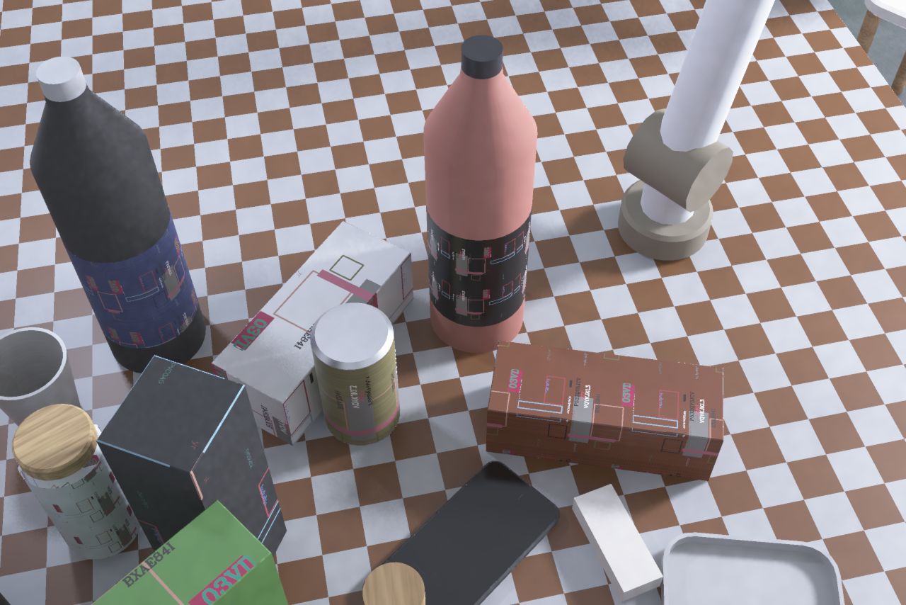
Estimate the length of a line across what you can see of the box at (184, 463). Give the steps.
True size ~ 9.8 cm
Endpoints: (118, 483), (261, 442)
Size in the image = sqrt((261 - 118)**2 + (483 - 442)**2) = 149 px
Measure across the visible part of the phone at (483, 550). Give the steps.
True size ~ 7.7 cm
Endpoints: (441, 507), (507, 574)
Size in the image = sqrt((507 - 441)**2 + (574 - 507)**2) = 94 px
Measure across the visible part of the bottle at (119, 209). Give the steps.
True size ~ 8.6 cm
Endpoints: (60, 236), (163, 191)
Size in the image = sqrt((163 - 60)**2 + (236 - 191)**2) = 112 px
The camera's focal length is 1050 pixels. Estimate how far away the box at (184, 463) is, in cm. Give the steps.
Depth = focal length * true size / size in the image = 1050 * 9.8 / 149 = 69.1 cm
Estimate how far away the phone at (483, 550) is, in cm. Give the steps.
Depth = focal length * true size / size in the image = 1050 * 7.7 / 94 = 86.0 cm
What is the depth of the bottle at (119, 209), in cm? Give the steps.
Depth = focal length * true size / size in the image = 1050 * 8.6 / 112 = 80.6 cm
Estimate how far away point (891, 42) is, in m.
2.520
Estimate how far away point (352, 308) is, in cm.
84.1
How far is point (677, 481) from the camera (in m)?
0.880
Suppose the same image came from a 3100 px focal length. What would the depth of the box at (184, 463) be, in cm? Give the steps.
Depth = focal length * true size / size in the image = 3100 * 9.8 / 149 = 203.9 cm
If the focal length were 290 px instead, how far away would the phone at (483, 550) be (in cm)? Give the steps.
Depth = focal length * true size / size in the image = 290 * 7.7 / 94 = 23.8 cm
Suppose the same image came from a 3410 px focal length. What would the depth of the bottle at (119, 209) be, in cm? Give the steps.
Depth = focal length * true size / size in the image = 3410 * 8.6 / 112 = 261.8 cm
